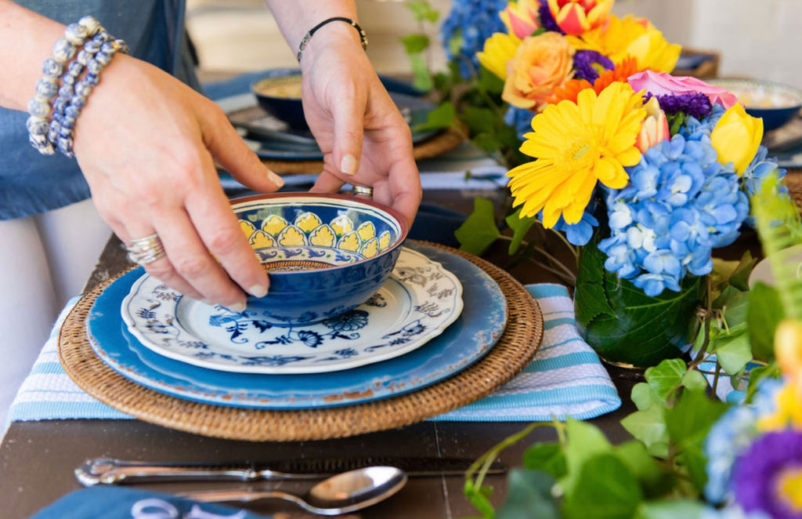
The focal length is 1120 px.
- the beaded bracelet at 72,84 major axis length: 8.8 cm
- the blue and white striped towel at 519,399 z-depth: 71.5 cm
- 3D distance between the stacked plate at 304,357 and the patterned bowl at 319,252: 15.2 cm
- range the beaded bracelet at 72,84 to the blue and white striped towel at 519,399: 34.0 cm
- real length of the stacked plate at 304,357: 26.2 cm
